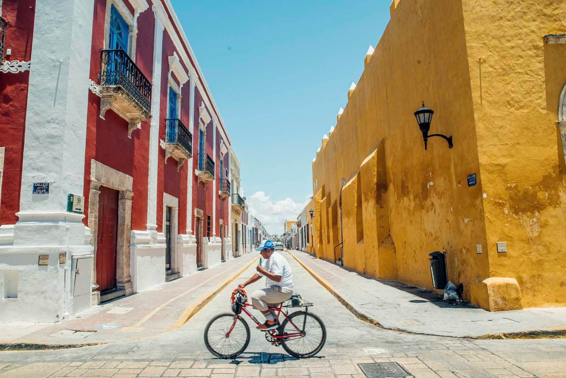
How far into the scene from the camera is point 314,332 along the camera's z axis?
470 cm

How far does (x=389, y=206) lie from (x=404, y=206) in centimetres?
125

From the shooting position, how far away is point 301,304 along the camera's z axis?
183 inches

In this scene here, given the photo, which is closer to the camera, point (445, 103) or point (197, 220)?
point (445, 103)

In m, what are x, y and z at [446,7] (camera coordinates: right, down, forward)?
(3.53, -3.92, 8.19)

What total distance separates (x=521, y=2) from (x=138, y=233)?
1037 cm

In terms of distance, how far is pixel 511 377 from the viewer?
3.82 metres

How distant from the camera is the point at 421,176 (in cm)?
980

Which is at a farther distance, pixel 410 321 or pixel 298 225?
pixel 298 225

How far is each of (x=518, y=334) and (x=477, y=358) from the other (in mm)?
1349

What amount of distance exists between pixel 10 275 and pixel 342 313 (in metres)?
6.20

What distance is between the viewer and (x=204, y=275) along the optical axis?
14898 millimetres

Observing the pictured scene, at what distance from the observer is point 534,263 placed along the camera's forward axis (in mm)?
6965

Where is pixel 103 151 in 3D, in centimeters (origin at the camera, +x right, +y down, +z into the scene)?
(-407, -85, 859)

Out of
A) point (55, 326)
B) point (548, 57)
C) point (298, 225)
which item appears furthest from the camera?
point (298, 225)

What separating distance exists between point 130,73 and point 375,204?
26.9 feet

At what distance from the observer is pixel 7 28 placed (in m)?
7.45

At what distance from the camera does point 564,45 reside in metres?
7.49

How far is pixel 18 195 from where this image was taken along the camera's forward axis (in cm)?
700

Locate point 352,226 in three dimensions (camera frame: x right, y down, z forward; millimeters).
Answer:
(2980, 1614, 16172)

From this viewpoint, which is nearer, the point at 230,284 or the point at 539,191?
the point at 539,191

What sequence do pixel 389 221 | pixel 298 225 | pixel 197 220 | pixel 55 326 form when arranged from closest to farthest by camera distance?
pixel 55 326 < pixel 389 221 < pixel 197 220 < pixel 298 225

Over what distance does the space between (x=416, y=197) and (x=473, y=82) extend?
3631 mm
